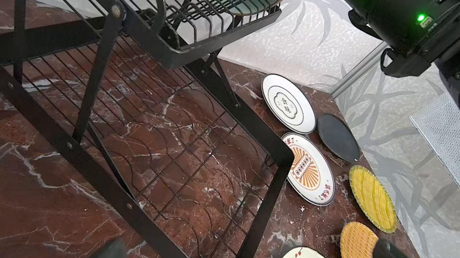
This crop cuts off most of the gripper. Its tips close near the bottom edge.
Looking down the gripper's axis, how far ahead of the tips is the black dish rack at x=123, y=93 (centimetres)? A rough figure will do.
34

Relative to the hand, does the black dish rack fall on the left or right?
left

